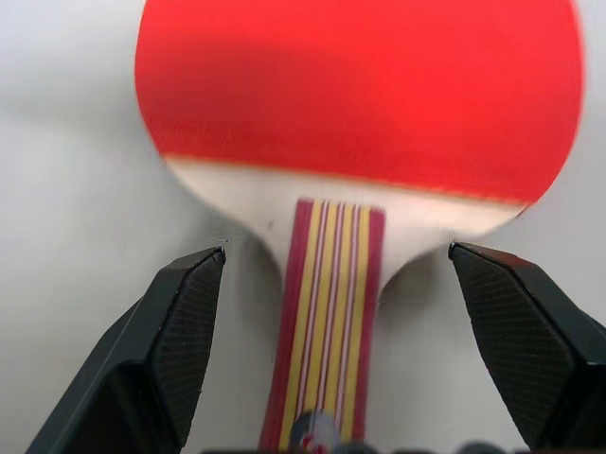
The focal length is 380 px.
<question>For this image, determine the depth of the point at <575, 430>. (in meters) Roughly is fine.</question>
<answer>The depth is 0.06 meters.</answer>
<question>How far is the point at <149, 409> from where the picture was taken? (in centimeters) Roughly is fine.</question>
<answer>I'd say 6 centimeters.</answer>
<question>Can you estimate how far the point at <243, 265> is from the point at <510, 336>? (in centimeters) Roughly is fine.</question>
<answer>I get 7 centimeters.</answer>
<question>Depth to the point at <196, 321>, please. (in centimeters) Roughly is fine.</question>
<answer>8 centimeters.</answer>
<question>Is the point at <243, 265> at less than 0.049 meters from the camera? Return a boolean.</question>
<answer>false</answer>
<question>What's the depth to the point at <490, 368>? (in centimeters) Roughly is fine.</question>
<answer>Its depth is about 8 centimeters.</answer>
